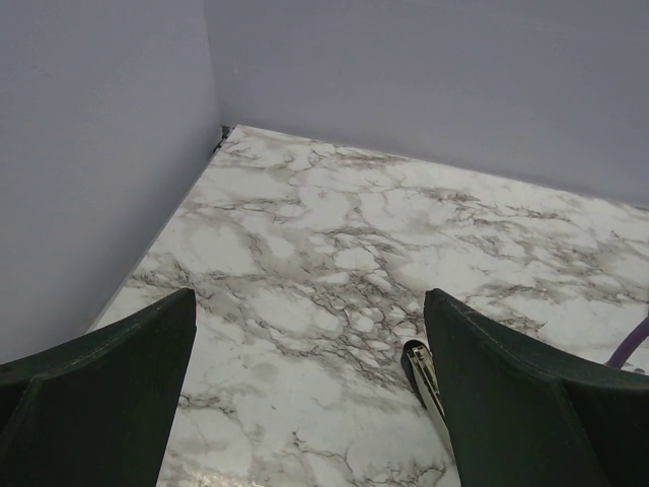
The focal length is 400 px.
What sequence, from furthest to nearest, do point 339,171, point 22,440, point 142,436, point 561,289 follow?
point 339,171, point 561,289, point 142,436, point 22,440

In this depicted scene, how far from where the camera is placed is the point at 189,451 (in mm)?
365

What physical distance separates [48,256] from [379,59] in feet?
1.659

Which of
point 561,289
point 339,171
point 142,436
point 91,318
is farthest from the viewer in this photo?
point 339,171

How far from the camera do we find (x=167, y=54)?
529 millimetres

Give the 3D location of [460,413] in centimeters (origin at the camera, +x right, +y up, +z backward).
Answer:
(3.7, -4.6, -11.1)

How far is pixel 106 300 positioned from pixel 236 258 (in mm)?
172

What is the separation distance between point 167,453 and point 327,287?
24.4 cm

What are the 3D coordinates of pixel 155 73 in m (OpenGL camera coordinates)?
(-0.224, 0.228, -0.513)

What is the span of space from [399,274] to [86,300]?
38.4 cm

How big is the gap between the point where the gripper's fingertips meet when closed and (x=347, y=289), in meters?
0.353

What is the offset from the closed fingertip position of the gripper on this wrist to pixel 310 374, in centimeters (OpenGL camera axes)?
(-1.1, -11.6, -27.3)

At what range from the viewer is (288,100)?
67.4 cm

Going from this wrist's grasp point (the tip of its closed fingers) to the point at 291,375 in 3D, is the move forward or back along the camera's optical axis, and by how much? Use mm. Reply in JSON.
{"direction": "forward", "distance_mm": 271}

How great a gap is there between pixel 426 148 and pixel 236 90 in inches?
13.46

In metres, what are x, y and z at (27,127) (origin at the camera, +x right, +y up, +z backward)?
(-0.268, 0.108, -0.351)

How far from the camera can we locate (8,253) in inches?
14.02

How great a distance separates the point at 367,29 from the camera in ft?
1.868

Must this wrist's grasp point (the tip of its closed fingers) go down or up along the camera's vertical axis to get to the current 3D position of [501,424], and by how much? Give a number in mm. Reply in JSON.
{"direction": "down", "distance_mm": 19}

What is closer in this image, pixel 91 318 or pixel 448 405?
pixel 448 405

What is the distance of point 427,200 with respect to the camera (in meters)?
0.622

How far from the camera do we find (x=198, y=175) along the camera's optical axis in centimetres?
68.2

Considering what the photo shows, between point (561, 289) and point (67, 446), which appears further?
point (561, 289)

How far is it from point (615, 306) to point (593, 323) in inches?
1.92

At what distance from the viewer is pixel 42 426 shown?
0.222 ft

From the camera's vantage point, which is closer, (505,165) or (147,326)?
(147,326)

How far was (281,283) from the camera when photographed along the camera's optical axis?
0.498 m
